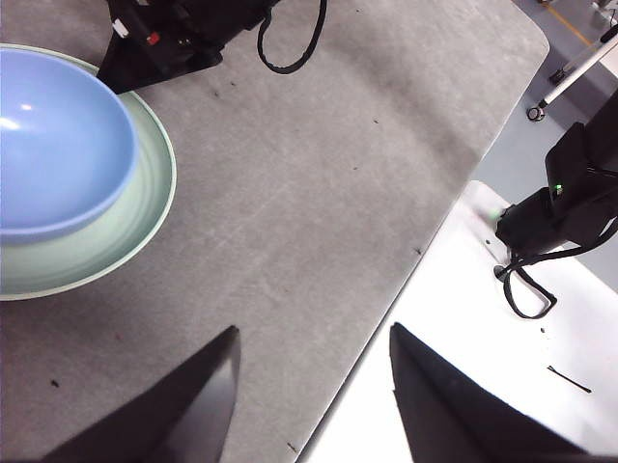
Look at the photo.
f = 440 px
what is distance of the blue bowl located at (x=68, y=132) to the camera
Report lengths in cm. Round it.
Approx. 33 centimetres.
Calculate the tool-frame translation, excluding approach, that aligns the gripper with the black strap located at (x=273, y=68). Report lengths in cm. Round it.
4 centimetres left, then 7 centimetres up.
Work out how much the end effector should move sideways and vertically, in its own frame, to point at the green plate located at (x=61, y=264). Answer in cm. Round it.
17 centimetres left, then 5 centimetres down.
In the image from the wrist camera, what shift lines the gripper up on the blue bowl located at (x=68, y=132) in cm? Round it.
18 centimetres left, then 3 centimetres up.
